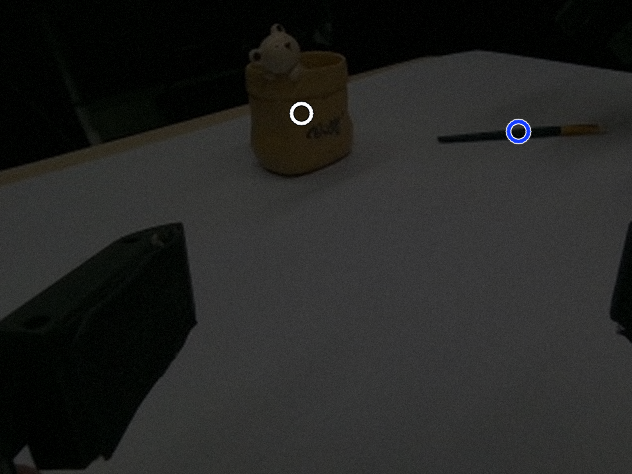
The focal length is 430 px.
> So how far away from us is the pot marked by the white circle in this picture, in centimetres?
The pot marked by the white circle has a depth from the camera of 31.3 cm.
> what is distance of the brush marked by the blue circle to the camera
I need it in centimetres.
The estimated depth of the brush marked by the blue circle from the camera is 38.5 cm.
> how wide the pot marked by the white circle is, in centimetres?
Side to side, the width of the pot marked by the white circle is about 7.3 cm.
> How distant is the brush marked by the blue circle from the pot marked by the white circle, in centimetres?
In the real scene, the pot marked by the white circle and the brush marked by the blue circle are separated by 19.7 cm, point to point.
